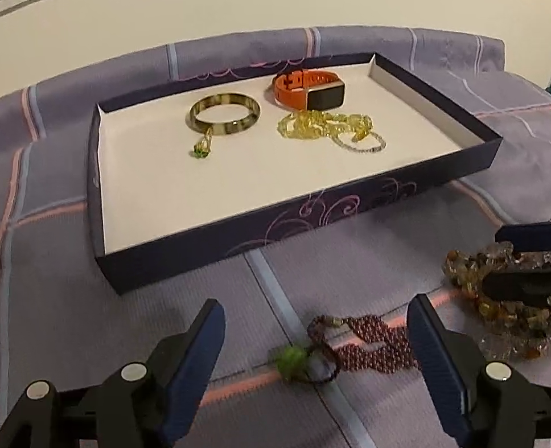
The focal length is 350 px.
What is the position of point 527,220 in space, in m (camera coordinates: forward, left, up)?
(0.211, -0.188, 0.002)

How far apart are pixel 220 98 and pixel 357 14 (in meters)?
0.246

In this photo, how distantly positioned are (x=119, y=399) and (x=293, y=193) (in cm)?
18.0

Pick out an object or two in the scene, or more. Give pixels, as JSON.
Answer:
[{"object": "garnet strand", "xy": [363, 349]}]

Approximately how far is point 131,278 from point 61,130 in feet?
0.729

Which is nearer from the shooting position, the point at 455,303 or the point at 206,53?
the point at 455,303

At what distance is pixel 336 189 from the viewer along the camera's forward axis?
19.0 centimetres

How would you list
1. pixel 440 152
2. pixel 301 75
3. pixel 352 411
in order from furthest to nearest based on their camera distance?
pixel 301 75 → pixel 440 152 → pixel 352 411

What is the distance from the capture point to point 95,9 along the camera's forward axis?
0.283m

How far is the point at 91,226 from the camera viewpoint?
0.552 feet

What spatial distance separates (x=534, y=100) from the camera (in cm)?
37.3

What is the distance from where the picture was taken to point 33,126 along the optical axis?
308 mm

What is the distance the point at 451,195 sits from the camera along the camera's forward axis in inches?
9.09

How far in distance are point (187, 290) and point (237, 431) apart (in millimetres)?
79

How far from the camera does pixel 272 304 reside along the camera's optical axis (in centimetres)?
17.4

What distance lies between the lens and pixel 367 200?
0.210 m

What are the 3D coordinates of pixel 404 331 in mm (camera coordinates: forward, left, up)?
(160, -64, -54)

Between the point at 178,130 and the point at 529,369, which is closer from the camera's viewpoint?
the point at 529,369
